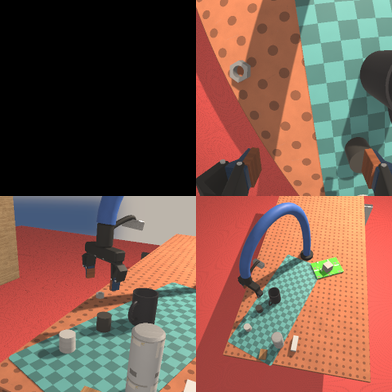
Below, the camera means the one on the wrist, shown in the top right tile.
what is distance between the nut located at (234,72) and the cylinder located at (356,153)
7.6 in

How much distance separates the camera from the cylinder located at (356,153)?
8.1 in

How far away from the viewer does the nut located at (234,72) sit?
9.1 in

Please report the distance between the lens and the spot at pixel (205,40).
39.1 in

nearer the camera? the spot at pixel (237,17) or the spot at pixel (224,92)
the spot at pixel (237,17)

